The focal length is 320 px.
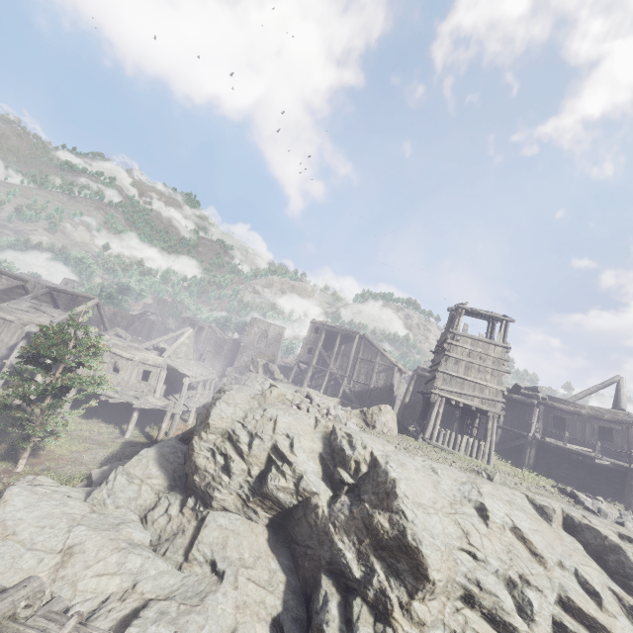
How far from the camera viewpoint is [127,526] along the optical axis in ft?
35.0

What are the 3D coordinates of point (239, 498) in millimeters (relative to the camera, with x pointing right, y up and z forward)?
(-2753, -6554, 11367)

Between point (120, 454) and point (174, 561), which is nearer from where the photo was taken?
point (174, 561)

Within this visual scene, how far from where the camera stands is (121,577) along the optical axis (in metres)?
8.95

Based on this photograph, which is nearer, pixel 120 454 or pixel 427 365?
pixel 120 454

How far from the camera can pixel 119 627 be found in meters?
7.54

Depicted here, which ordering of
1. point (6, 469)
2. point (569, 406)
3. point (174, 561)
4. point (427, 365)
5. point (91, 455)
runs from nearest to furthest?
point (174, 561)
point (6, 469)
point (91, 455)
point (569, 406)
point (427, 365)

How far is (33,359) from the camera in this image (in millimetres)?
15602

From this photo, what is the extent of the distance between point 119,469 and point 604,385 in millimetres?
31822

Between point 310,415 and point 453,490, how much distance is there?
19.6 ft

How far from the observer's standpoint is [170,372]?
89.6 ft

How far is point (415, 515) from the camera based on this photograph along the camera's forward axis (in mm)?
8906

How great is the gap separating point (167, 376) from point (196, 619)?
2150 centimetres

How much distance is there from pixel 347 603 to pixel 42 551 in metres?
8.82

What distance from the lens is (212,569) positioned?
9.75 meters

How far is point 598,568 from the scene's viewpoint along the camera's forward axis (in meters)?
10.3

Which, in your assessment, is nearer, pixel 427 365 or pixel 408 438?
pixel 408 438

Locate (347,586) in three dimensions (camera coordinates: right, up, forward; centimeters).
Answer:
(86, -744, 873)

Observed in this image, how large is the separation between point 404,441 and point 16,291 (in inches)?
1439

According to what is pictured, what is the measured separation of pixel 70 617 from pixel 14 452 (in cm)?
1721

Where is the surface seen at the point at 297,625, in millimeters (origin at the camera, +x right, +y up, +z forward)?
(-539, -8636, 8844)

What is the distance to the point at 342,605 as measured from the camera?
8.43 m

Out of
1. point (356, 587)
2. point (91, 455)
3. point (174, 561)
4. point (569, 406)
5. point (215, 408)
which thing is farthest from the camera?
point (569, 406)
